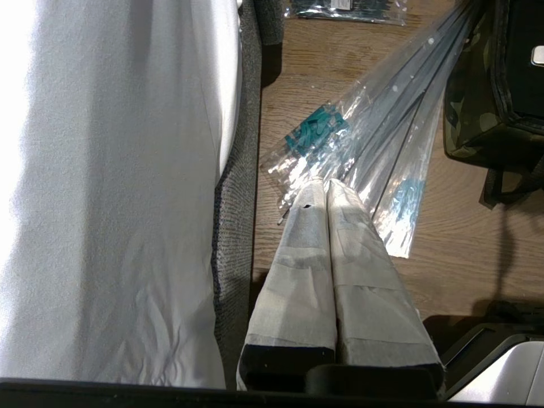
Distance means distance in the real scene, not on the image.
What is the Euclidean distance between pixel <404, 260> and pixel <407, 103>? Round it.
~27 cm

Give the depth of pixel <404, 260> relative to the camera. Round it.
~63 cm

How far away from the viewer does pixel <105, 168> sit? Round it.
~14 cm

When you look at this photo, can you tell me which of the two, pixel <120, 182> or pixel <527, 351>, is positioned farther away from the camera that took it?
pixel <527, 351>

